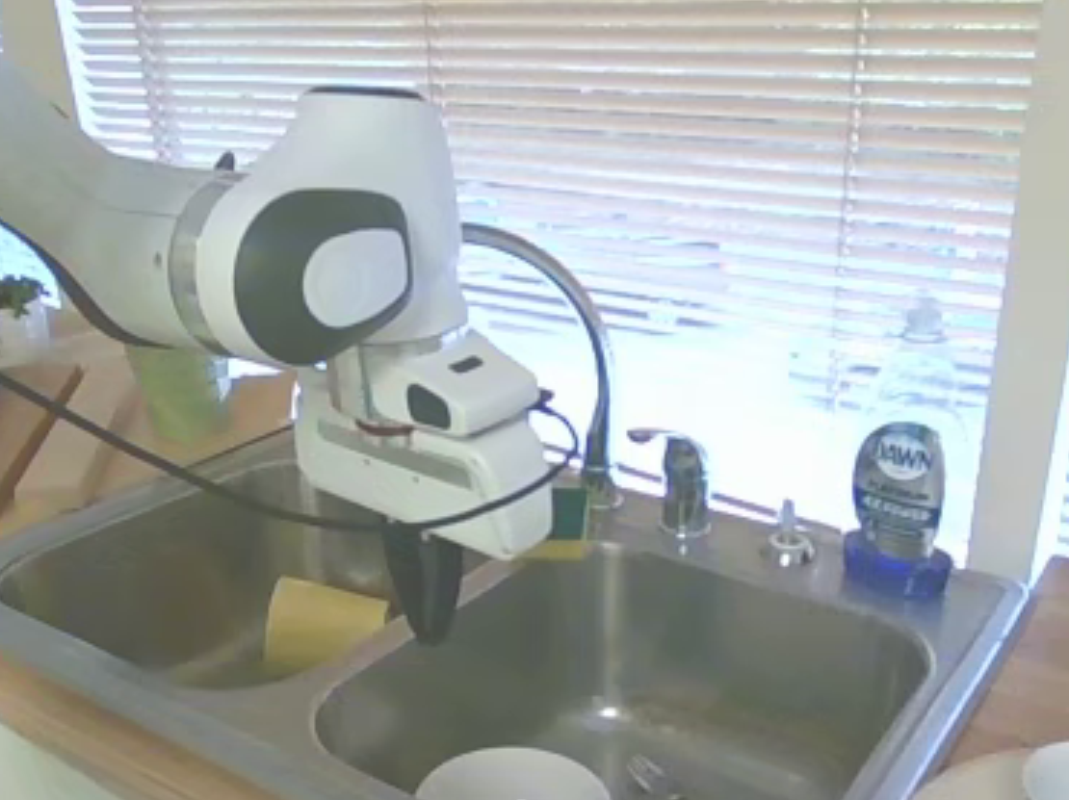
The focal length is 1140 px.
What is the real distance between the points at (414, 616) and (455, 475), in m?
0.139
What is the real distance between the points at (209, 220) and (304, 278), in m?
0.053
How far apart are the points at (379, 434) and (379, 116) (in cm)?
17.9
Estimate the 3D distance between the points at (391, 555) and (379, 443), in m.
0.085
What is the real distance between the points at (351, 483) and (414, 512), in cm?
6.1
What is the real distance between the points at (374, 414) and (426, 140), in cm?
15.2
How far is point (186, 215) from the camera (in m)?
0.546
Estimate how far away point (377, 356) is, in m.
0.631
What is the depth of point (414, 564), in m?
0.745
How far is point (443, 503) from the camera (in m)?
0.671
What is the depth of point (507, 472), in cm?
63.1
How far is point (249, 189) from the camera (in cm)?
53.9
